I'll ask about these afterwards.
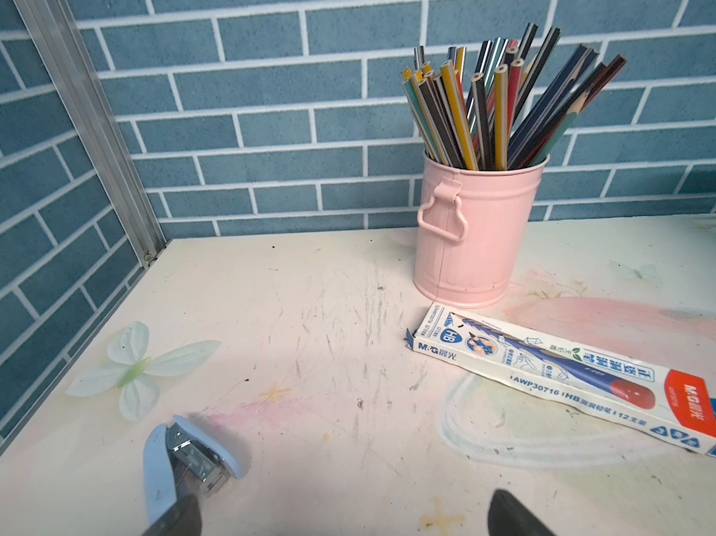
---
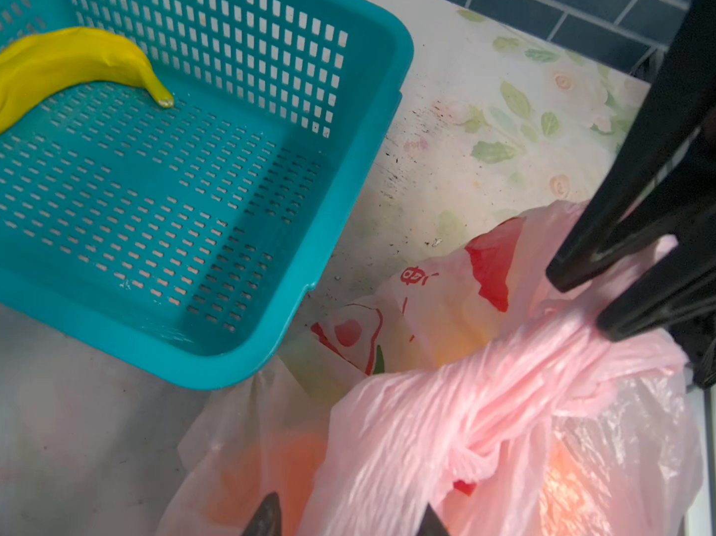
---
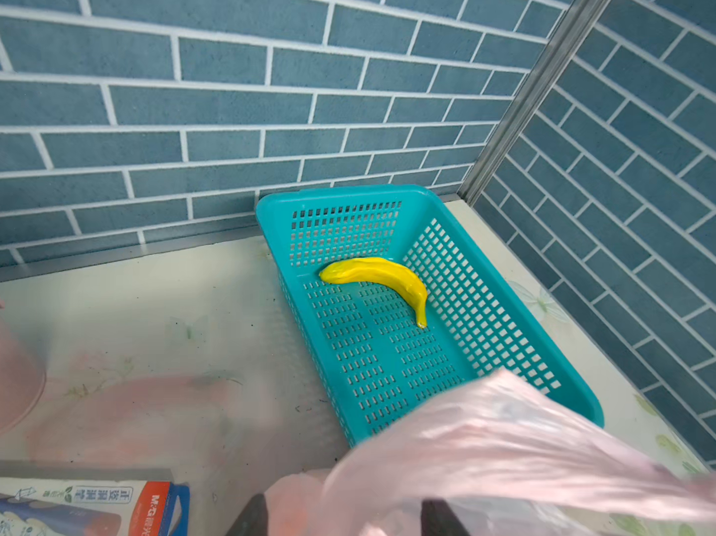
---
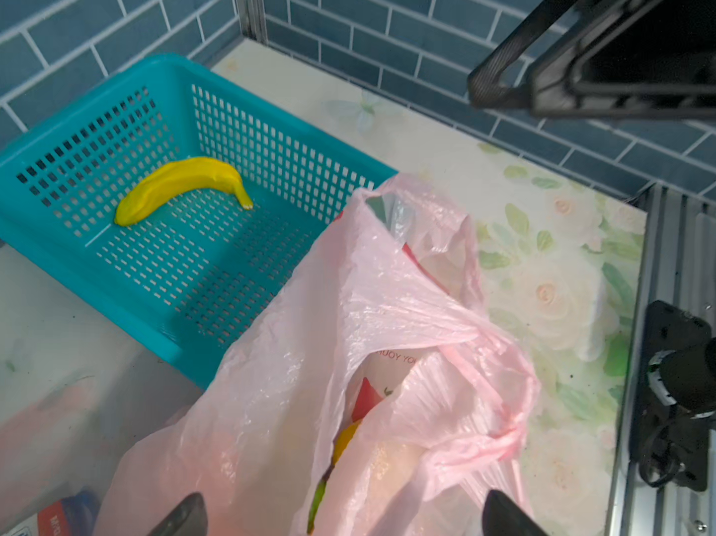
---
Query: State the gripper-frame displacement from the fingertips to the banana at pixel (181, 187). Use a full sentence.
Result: The hand-frame displacement from the fingertips to the banana at pixel (181, 187) is 7.8 in left, 1.3 in up and 15.3 in forward.
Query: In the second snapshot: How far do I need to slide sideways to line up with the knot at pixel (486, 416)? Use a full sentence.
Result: I need to move sideways to line up with the knot at pixel (486, 416), and the move is 1.7 in right.
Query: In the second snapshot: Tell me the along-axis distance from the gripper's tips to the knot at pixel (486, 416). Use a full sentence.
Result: The approach-axis offset between the TCP and the knot at pixel (486, 416) is 0.5 in.
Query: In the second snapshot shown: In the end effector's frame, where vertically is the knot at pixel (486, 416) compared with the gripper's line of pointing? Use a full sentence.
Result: Looking through the wrist camera, the vertical separation between the gripper's forward line and the knot at pixel (486, 416) is 0.7 in up.
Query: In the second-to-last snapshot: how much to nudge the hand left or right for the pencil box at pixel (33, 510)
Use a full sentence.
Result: In the left-right direction, the pencil box at pixel (33, 510) is displaced from the claw by 9.1 in left.
